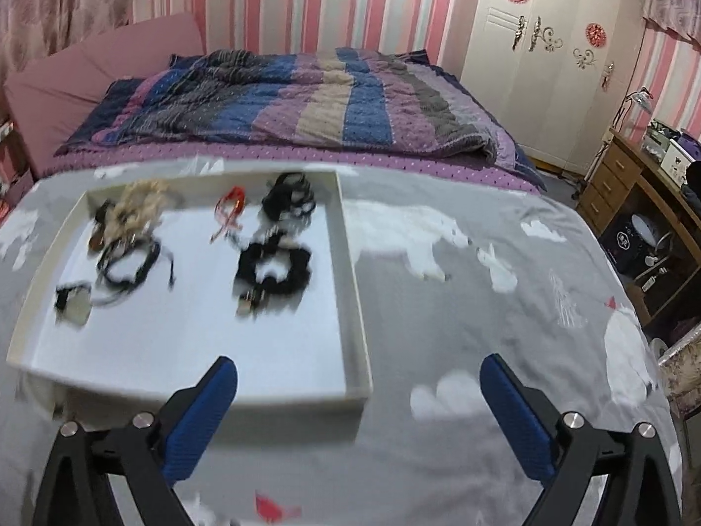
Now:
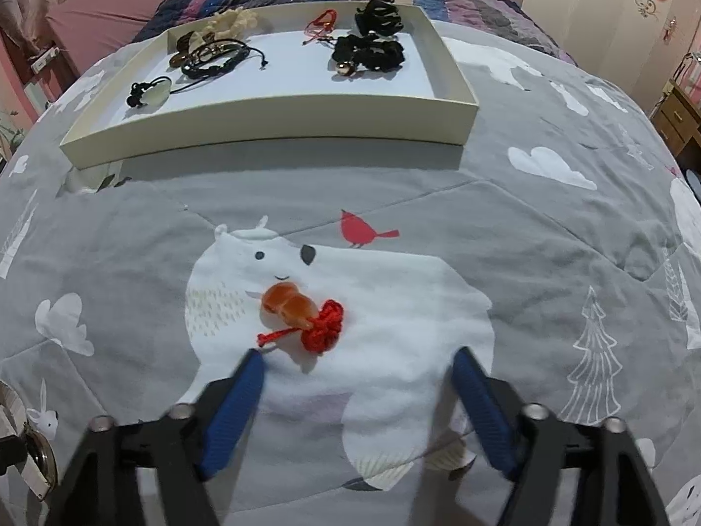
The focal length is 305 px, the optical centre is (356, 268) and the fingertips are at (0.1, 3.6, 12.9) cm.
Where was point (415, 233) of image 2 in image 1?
[316, 510]
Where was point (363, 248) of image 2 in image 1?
[275, 524]
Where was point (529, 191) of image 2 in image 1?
[429, 443]
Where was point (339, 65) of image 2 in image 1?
[241, 297]
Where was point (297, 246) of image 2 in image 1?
[227, 520]
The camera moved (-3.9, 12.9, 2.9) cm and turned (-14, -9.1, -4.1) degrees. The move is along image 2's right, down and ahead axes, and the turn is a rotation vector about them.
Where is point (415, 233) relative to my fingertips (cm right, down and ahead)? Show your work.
Same point in image 1: (316, 510)
Lens distortion: too large to triangulate
Depth by eye ≈ 15.1 cm
Right of the camera = (x - centre x) · depth / focal length = (415 - 356) · 15.1 / 305 = 2.9 cm
Down from the camera = (y - centre y) · depth / focal length = (233 - 268) · 15.1 / 305 = -1.7 cm
From the fingertips = (right, down, depth) - fingertips = (2.9, -1.7, 15.1) - (0.1, 3.6, 12.9) = (2.8, -5.3, 2.2) cm
Between the fingers? no
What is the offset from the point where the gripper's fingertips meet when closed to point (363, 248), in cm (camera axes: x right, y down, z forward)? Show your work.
Same point in image 1: (275, 524)
Lens distortion: too large to triangulate
Depth by eye ≈ 14.6 cm
Right of the camera = (x - centre x) · depth / focal length = (363 - 356) · 14.6 / 305 = 0.3 cm
Down from the camera = (y - centre y) · depth / focal length = (248 - 268) · 14.6 / 305 = -1.0 cm
From the fingertips = (right, down, depth) - fingertips = (0.3, -1.0, 14.6) - (0.1, 3.6, 12.9) = (0.2, -4.6, 1.7) cm
Between the fingers? no
